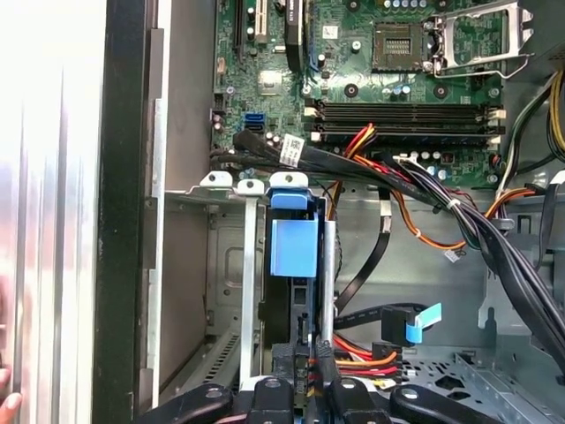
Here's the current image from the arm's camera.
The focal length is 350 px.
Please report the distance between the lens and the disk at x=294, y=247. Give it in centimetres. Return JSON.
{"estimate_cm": 16.1}
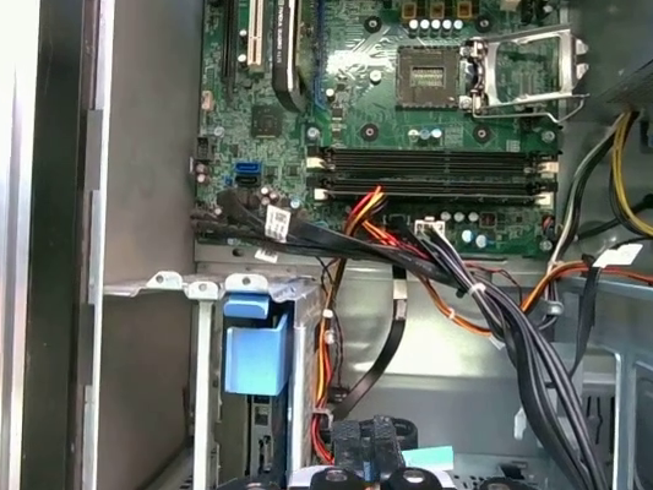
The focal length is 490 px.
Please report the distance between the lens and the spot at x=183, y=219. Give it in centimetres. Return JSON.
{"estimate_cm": 32.4}
